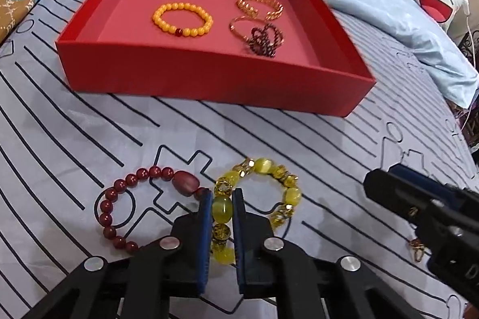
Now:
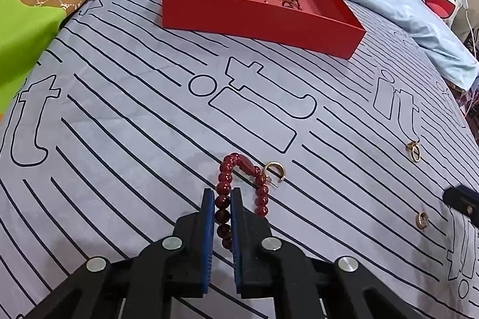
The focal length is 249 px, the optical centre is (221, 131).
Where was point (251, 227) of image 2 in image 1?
on the gripper
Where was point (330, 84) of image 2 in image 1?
[317, 173]
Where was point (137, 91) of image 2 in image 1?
[30, 216]
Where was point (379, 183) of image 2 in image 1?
hidden
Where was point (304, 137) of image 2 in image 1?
hidden
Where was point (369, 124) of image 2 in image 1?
[366, 229]
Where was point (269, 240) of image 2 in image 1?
on the gripper
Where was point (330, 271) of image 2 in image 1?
on the gripper
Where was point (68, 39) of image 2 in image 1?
out of view
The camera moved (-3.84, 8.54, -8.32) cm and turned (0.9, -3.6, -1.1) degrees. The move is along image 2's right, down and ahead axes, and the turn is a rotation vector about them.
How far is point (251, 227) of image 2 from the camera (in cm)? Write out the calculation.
In image 1: it moves with the camera, so can't triangulate
Depth by eye ≈ 8.6 cm
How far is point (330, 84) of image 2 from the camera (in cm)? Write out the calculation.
In image 1: (317, 173)
Lens distortion: too large to triangulate
Depth by eye ≈ 24.9 cm
